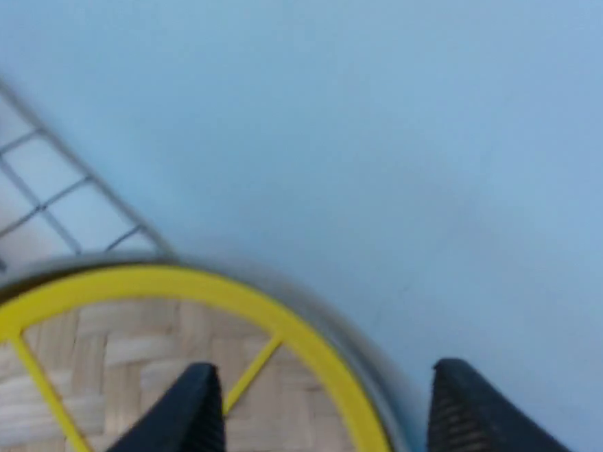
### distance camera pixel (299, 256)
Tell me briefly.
Maybe 13.3 inches.

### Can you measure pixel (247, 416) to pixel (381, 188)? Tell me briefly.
4.3 inches

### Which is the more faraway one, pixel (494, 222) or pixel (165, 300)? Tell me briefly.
Pixel (165, 300), by depth.

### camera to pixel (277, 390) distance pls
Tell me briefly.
It's 10.1 inches away.

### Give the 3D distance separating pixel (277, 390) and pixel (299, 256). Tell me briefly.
That's roughly 3.8 inches.

